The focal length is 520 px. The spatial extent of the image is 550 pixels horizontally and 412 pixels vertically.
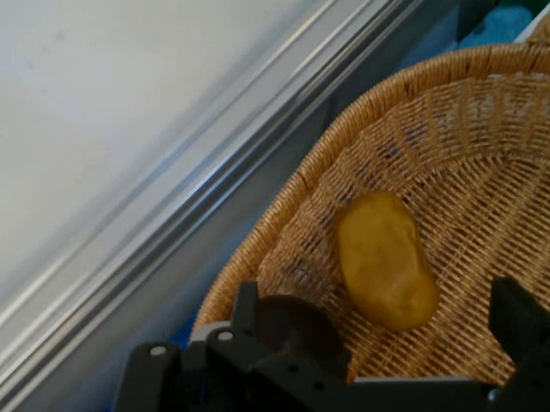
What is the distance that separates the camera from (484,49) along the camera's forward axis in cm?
33.9

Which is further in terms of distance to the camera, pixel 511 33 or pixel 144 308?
pixel 511 33

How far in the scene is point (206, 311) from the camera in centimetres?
31.8

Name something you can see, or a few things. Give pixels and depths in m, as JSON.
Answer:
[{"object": "wicker basket", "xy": [284, 223], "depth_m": 0.342}, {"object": "dark purple fruit", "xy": [296, 330], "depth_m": 0.299}]

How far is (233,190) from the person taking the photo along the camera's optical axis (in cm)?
52.0

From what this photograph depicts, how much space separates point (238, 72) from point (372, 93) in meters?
0.208

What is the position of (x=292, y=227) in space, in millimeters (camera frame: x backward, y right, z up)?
(-351, 12, -15)

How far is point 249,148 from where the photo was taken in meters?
0.494

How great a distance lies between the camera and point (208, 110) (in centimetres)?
51.2

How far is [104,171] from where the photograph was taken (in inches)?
19.44

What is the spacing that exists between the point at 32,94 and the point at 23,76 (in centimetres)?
1.7

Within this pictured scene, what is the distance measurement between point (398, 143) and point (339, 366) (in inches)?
6.72

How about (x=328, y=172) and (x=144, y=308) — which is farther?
(x=144, y=308)

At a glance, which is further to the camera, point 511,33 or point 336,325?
point 511,33

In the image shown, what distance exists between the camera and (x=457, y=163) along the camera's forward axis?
383 millimetres

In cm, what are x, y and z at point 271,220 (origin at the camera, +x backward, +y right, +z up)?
(-33.1, -0.3, -1.0)

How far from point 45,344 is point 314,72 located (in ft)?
1.139

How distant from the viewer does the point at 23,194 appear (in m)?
0.453
